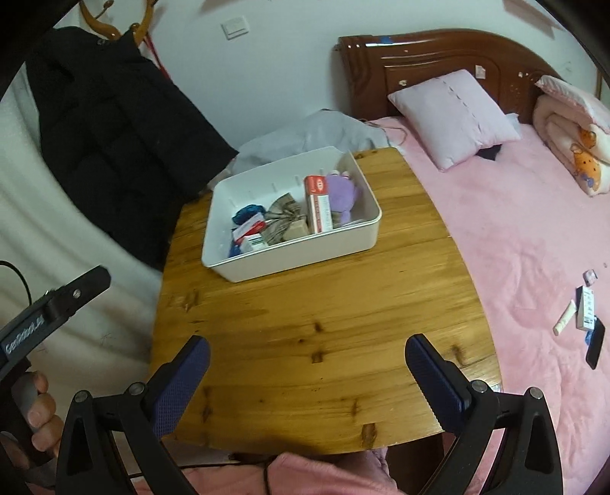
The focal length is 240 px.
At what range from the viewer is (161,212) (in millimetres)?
584

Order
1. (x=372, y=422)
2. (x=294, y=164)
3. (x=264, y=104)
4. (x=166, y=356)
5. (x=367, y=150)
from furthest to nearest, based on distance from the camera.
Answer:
(x=264, y=104)
(x=367, y=150)
(x=294, y=164)
(x=166, y=356)
(x=372, y=422)

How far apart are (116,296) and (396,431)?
0.71 metres

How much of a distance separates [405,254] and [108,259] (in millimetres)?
715

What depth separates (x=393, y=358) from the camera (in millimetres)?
315

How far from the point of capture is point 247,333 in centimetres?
39.5

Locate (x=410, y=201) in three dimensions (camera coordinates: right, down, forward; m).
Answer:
(0.216, -0.140, 0.451)

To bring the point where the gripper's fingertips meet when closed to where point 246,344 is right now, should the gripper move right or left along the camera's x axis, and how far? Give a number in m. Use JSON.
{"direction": "left", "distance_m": 0.109}

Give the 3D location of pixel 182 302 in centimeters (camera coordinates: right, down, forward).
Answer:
(-28.4, 8.0, 47.2)

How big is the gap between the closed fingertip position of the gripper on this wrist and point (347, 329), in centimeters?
24.3

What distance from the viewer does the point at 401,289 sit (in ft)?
1.20

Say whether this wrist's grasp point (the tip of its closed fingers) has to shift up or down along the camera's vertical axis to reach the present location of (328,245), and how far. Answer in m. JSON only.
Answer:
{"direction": "up", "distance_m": 0.073}

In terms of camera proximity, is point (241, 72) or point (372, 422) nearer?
point (372, 422)

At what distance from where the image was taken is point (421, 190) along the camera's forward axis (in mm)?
459

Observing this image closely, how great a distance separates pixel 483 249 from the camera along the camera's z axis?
1.490 ft

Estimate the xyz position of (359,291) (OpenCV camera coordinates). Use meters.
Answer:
(0.084, 0.040, 0.384)

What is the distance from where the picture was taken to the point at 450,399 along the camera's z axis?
6.2 cm

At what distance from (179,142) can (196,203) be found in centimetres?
20.8

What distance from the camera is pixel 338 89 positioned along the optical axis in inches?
30.99

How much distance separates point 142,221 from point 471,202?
3.043 ft

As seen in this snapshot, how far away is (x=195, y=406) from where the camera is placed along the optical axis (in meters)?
0.34

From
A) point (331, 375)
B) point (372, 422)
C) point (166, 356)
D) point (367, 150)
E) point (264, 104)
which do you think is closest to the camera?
point (372, 422)

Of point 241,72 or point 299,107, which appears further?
point 299,107

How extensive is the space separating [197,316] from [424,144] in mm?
835

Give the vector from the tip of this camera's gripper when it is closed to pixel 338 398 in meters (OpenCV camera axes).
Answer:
(0.043, 0.157, 0.178)

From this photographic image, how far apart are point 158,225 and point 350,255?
1.827 feet

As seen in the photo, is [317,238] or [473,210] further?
[473,210]
